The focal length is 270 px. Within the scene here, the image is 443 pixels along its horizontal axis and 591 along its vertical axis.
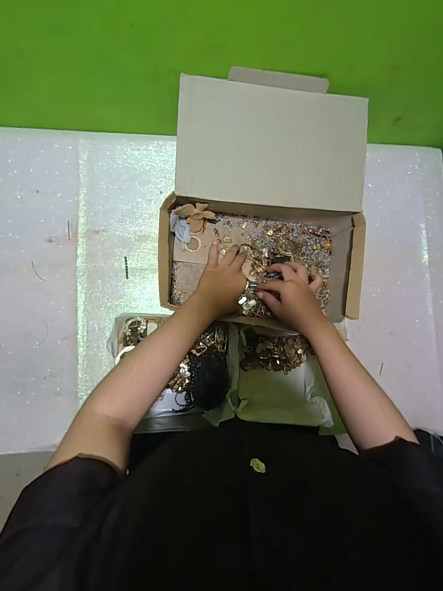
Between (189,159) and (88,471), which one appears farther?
(189,159)

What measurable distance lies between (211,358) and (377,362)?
34.8 centimetres

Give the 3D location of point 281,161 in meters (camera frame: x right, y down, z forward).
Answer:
(0.099, -0.220, 0.438)

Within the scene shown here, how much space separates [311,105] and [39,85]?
43.7cm

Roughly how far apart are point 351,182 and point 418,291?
0.291 metres

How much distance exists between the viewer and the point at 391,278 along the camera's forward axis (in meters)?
0.566

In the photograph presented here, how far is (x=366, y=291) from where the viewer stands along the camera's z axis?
562 mm

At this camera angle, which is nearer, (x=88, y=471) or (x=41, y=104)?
(x=88, y=471)

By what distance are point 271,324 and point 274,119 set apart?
33.2cm

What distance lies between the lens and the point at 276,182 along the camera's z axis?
0.439 meters

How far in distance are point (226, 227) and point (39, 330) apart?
0.396 meters

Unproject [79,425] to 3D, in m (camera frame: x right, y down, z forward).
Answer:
(-0.153, 0.140, 0.286)

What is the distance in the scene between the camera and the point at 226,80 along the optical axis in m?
0.418

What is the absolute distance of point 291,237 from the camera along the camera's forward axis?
535mm

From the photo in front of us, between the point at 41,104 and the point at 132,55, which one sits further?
the point at 41,104

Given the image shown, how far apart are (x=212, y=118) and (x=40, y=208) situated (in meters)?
0.357

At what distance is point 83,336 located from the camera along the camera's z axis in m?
0.490

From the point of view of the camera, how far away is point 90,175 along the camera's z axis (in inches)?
20.40

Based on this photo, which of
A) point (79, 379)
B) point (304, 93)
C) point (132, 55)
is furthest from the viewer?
point (79, 379)

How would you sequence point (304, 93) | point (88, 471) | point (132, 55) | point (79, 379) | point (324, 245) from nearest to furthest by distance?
1. point (88, 471)
2. point (132, 55)
3. point (304, 93)
4. point (79, 379)
5. point (324, 245)

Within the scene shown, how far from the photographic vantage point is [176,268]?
0.512m

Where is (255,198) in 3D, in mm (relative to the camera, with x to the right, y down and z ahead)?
(56, -159, 437)

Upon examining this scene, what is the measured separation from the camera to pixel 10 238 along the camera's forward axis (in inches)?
19.50
